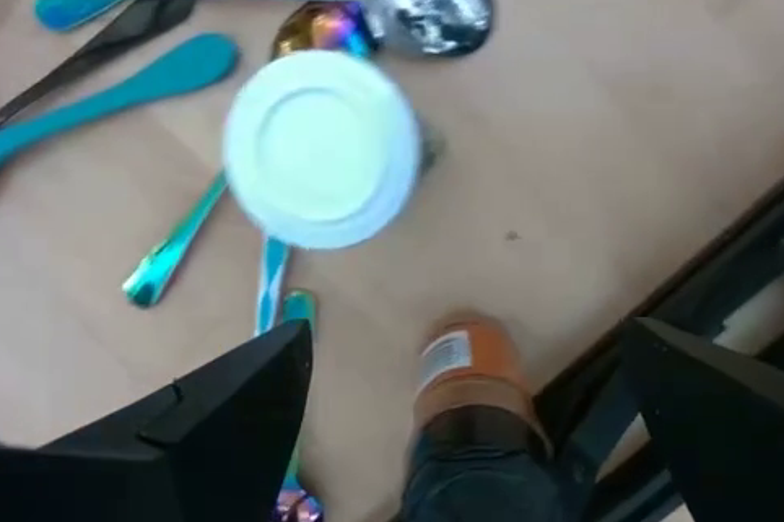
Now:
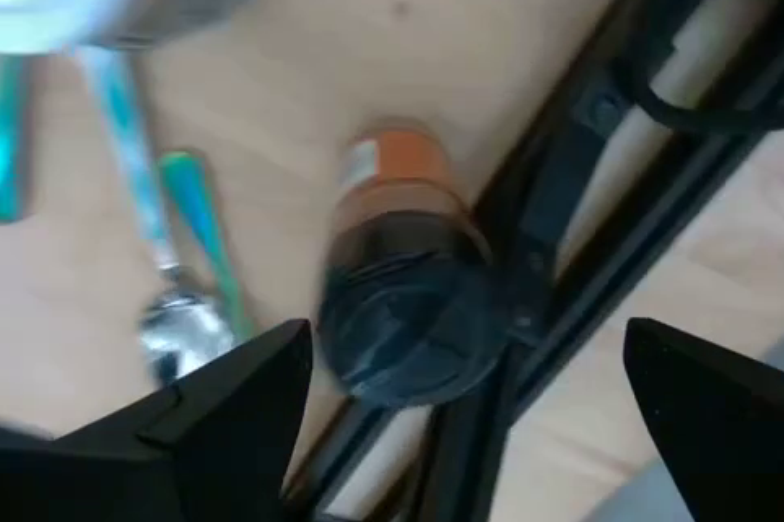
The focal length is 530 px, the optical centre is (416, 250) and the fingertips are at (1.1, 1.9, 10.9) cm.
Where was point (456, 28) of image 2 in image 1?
[550, 260]
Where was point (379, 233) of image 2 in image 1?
[473, 423]
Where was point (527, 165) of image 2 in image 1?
[590, 384]
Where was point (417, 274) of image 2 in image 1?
[501, 464]
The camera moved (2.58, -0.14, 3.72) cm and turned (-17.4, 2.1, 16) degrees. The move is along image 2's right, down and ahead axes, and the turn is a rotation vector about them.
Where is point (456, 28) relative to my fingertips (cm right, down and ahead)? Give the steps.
Match in image 1: (550, 260)
Lens distortion: small
Corrected for the turn = (550, 260) rotated by (17.4, -2.1, -16) degrees = (510, 60)
Shift in x = 510 − 456 = 54 px
Pixels from centre = 510 − 416 = 94 px
Depth = (focal length × move right − pixels from centre × move ahead) ÷ shift = (530 × 2.58 − 94 × 3.72) ÷ 54 = (1367.4 − 349.68) ÷ 54 = 1017.72 ÷ 54 = 18.8 cm
Right of the camera = (x − centre x) × depth ÷ focal length = (456 − 416) × 18.8 ÷ 530 = 1.4 cm
Down from the camera = (y − centre y) × depth ÷ focal length = (28 − 250) × 18.8 ÷ 530 = -7.9 cm
Offset = (right, down, depth) − fingertips = (1.4, -7.9, 18.8) − (1.1, 1.9, 10.9) = (0.3, -9.8, 7.9) cm
Would the fingertips close on that exact spot? no
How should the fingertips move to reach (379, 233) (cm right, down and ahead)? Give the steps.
Match in image 1: (473, 423)
Lens distortion: small
Corrected for the turn = (473, 423) rotated by (17.4, -2.1, -16) degrees = (473, 240)
Shift in x = 473 − 379 = 94 px
Pixels from centre = 473 − 416 = 57 px
Depth = (focal length × move right − pixels from centre × move ahead) ÷ shift = (530 × 2.58 − 57 × 3.72) ÷ 94 = (1367.4 − 212.04) ÷ 94 = 1155.36 ÷ 94 = 12.3 cm
Right of the camera = (x − centre x) × depth ÷ focal length = (379 − 416) × 12.3 ÷ 530 = -0.9 cm
Down from the camera = (y − centre y) × depth ÷ focal length = (233 − 250) × 12.3 ÷ 530 = -0.4 cm
Offset = (right, down, depth) − fingertips = (-0.9, -0.4, 12.3) − (1.1, 1.9, 10.9) = (-2.0, -2.3, 1.4) cm
Would the fingertips close on that exact spot? no
